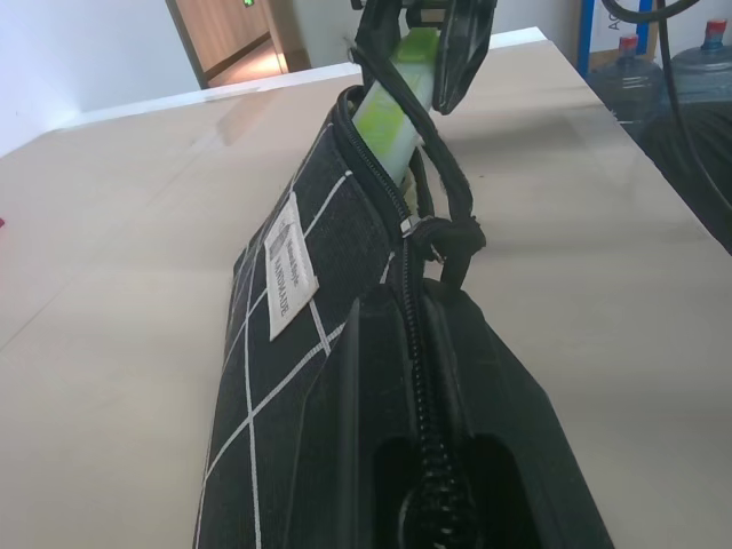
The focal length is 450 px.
Give me the range from the camera to the spot at pixel (686, 321). Report lengths in m.
Answer: 0.177 m
Is the camera more than 0.1 m away from the spot at pixel (456, 475)?
Answer: No
Check if the spot at pixel (390, 364) is closer to camera than the spot at pixel (37, 337).
Answer: Yes
